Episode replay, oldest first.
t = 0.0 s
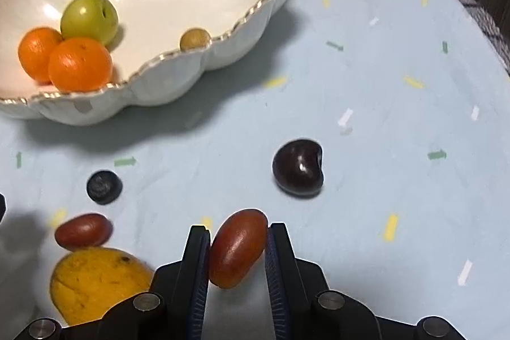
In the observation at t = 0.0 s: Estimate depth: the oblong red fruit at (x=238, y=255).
4.2 inches

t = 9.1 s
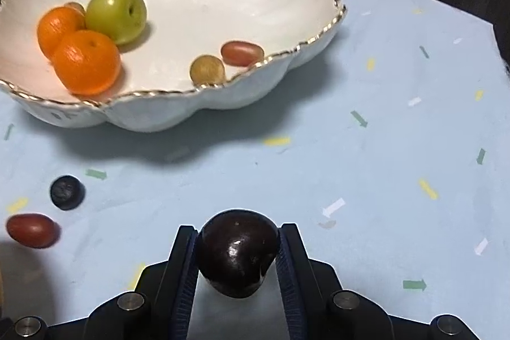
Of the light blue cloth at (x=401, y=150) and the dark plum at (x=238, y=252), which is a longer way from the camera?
the light blue cloth

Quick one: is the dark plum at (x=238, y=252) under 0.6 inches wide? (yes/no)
no

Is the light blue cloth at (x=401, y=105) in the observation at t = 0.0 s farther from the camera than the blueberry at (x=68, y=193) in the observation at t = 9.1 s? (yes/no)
yes

